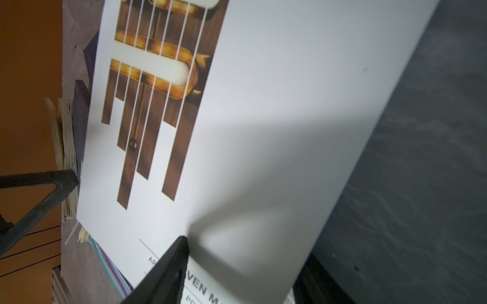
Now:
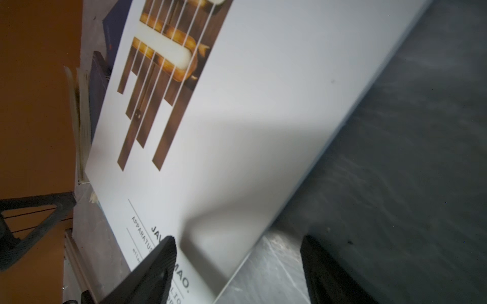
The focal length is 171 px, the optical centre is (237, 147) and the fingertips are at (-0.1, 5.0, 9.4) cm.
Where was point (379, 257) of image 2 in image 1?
[389, 283]
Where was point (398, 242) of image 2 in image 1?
[406, 266]
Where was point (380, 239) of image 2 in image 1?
[387, 264]
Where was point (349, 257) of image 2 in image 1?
[357, 285]
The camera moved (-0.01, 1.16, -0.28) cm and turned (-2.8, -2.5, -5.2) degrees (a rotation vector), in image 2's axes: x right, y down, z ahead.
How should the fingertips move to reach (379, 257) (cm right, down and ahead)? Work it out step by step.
Same point in image 1: (389, 283)
Lens distortion: small
With the camera's turn undone = (389, 283) rotated by (2.8, 2.5, 5.2) degrees = (384, 288)
Disparity in y = 288 - 257 = 31 px
Pixels from centre = 288 - 147 = 141 px
Depth = (focal length × move down - pixels from centre × move ahead) / disparity = (171 × 1.16 - 141 × (-0.28)) / 31 = (198.36 - (-39.48)) / 31 = 237.84 / 31 = 7.7 cm
Right of the camera ≈ 6.4 cm
Down from the camera ≈ 4.6 cm
From the fingertips = (right, down, depth) - fingertips = (6.4, 4.6, 7.7) - (-0.1, 5.0, 9.4) = (6.5, -0.4, -1.7) cm
Would closing now pinch that exact spot? no
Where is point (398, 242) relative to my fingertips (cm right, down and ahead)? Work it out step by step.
Same point in image 1: (406, 266)
Lens distortion: small
With the camera's turn undone = (406, 266) rotated by (2.8, 2.5, 5.2) degrees = (404, 274)
Disparity in y = 274 - 242 = 32 px
Pixels from centre = 274 - 147 = 127 px
Depth = (focal length × move down - pixels from centre × move ahead) / disparity = (171 × 1.16 - 127 × (-0.28)) / 32 = (198.36 - (-35.56)) / 32 = 233.92 / 32 = 7.3 cm
Right of the camera ≈ 6.9 cm
Down from the camera ≈ 3.8 cm
From the fingertips = (right, down, depth) - fingertips = (6.9, 3.8, 7.3) - (-0.1, 5.0, 9.4) = (7.0, -1.2, -2.1) cm
Would closing now pinch that exact spot? no
